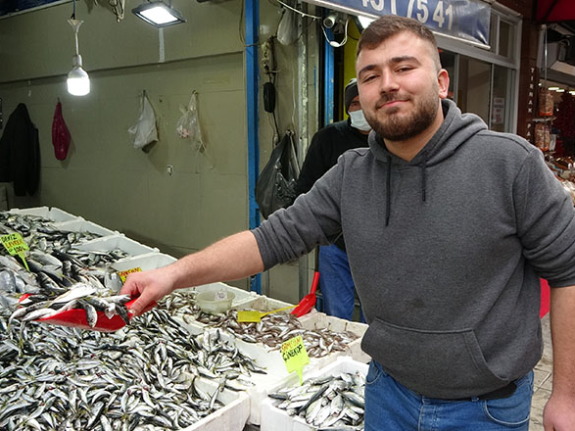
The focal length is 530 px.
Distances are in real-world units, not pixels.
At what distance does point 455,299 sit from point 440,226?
228mm

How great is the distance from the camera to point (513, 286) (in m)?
1.69

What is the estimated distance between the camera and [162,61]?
7.16 meters

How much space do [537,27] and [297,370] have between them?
7.27 m

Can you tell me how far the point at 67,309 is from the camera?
1.84 metres

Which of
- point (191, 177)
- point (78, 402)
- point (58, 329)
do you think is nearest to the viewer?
point (78, 402)

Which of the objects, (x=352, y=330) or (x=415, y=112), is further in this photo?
(x=352, y=330)

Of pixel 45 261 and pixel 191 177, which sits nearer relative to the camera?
pixel 45 261

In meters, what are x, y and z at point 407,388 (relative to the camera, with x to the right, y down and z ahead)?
(0.40, 0.58, 1.80)

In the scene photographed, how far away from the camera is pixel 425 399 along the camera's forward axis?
5.72 ft

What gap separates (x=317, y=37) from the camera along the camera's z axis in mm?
5367

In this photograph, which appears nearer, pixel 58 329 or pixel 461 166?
pixel 461 166

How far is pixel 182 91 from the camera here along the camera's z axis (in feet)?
23.2

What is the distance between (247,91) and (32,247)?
283 cm

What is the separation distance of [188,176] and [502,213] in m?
5.95

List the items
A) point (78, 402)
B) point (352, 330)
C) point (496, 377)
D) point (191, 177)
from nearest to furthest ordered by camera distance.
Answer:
point (496, 377), point (78, 402), point (352, 330), point (191, 177)

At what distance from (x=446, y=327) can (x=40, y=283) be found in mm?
3269

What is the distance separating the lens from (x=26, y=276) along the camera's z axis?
397 cm

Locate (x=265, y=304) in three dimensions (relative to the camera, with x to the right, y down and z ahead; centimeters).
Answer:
(-18, 73, 438)

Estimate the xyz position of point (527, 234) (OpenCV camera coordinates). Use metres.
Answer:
(0.73, 0.06, 1.64)

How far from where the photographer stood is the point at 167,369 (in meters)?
3.06

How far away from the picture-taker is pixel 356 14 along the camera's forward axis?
3296 millimetres

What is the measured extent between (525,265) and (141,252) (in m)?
4.22
